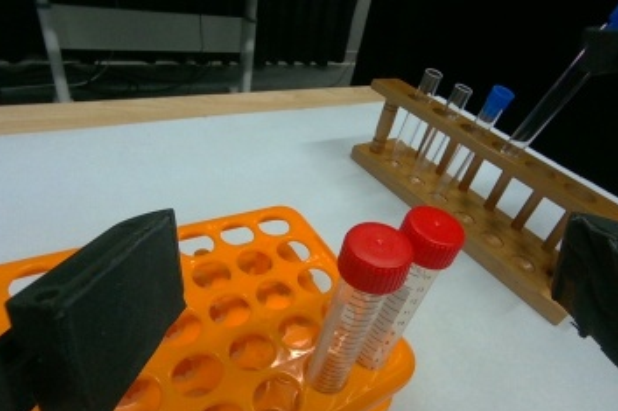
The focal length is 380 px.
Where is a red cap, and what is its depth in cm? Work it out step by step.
Pixel: (375, 256)
Endpoints: (342, 245), (407, 271)
Size in the image = √((407 − 342)² + (271 − 245)²) = 70 px
Real size ≈ 2.0 cm
Depth = focal length × real size ÷ size in the image = 380 × 2.0 ÷ 70 = 10.9 cm
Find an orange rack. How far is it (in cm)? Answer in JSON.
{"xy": [221, 373], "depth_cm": 14.6}
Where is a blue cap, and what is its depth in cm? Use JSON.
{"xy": [501, 95], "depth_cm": 27.5}
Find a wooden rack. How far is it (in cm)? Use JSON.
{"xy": [517, 256], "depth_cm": 30.5}
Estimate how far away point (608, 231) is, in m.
0.072
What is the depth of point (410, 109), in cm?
32.9
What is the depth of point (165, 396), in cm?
13.4
